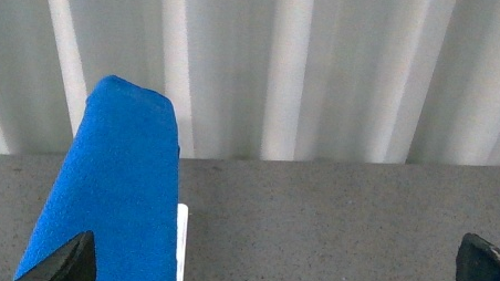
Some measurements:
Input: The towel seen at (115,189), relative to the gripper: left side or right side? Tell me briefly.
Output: To bring the tool in line with the towel seen at (115,189), nudge it left.
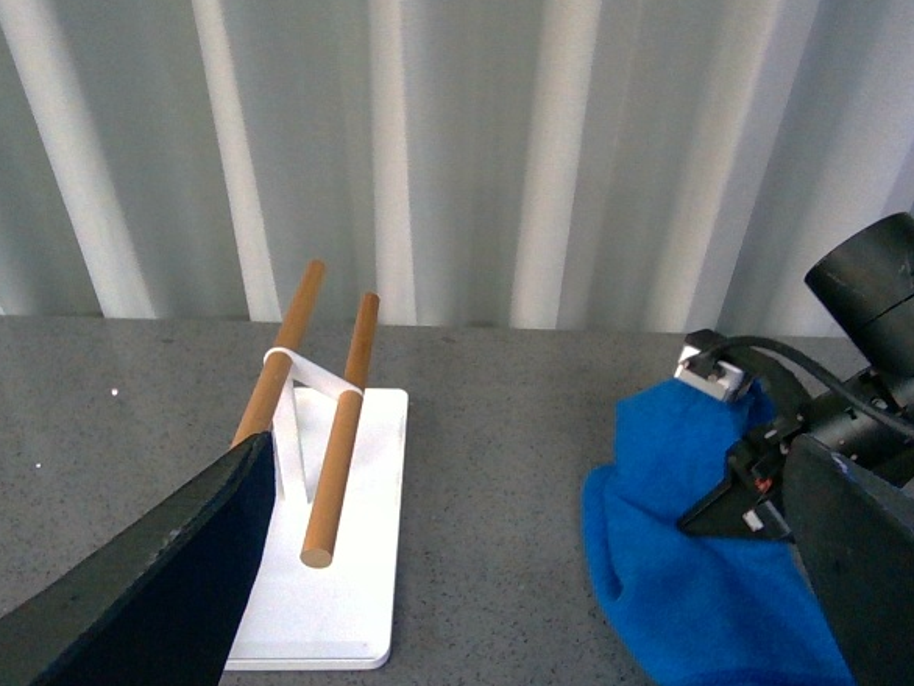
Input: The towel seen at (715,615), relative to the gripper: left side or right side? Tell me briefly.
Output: To bring the tool in line with the towel seen at (715,615), nudge it right.
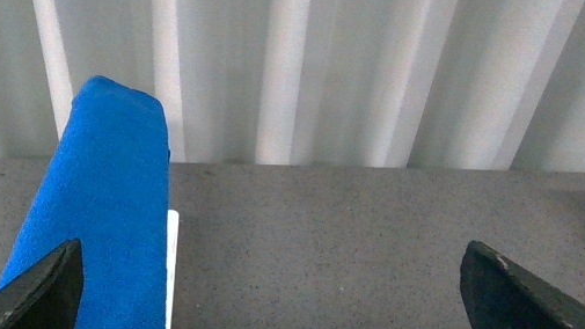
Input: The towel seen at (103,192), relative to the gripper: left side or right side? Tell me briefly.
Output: To bring the tool in line with the towel seen at (103,192), nudge it left.
